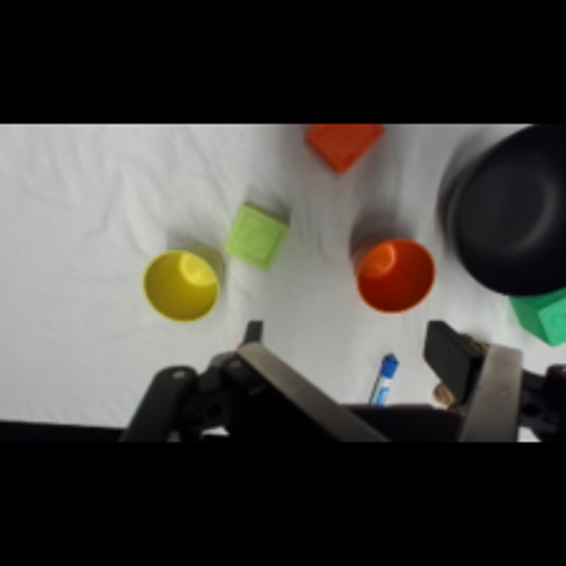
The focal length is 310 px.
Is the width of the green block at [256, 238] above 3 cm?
yes

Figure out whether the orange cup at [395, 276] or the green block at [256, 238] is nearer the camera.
the green block

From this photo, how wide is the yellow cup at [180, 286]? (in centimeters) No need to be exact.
about 9 cm

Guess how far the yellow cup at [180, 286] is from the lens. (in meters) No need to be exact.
about 0.39 m

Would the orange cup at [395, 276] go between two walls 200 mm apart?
yes

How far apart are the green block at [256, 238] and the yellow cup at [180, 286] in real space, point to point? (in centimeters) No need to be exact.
about 13 cm

